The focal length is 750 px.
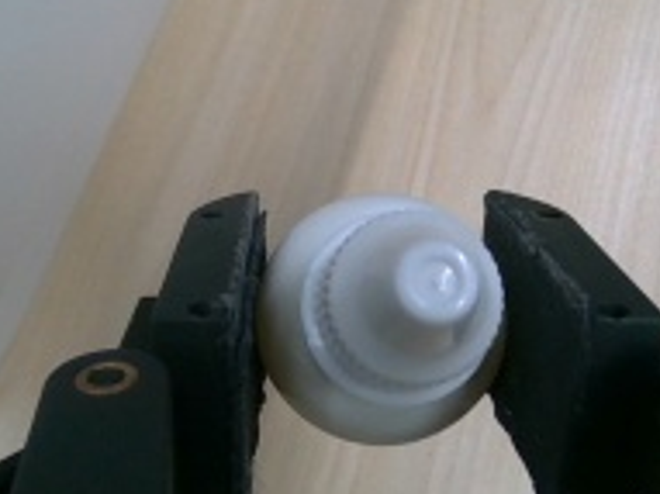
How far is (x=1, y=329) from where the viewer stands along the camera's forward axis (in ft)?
0.61

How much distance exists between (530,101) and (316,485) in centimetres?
12.5

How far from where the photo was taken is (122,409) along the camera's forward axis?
0.218 feet

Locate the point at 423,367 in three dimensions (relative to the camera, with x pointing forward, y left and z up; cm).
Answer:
(8.4, -1.0, -1.3)

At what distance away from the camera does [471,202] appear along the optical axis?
215mm

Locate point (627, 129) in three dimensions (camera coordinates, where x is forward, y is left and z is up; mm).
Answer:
(222, -87, 35)

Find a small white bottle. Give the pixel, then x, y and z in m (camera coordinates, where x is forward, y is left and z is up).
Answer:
(381,316), at (0.081, -0.005, -0.007)

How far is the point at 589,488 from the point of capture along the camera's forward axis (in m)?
0.08

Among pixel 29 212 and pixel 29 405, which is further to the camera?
pixel 29 405

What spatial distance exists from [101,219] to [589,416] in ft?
0.53

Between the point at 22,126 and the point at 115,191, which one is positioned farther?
the point at 115,191

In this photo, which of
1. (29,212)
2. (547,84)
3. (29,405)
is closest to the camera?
(29,212)

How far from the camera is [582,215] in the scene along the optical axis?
0.707 feet

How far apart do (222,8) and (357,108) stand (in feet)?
0.17

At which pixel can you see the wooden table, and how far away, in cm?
(475, 12), 22.8 cm

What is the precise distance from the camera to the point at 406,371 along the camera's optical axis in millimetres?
84

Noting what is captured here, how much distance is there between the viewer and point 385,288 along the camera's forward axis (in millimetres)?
81

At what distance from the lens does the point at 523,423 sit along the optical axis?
0.09 meters

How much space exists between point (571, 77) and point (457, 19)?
3.8 centimetres
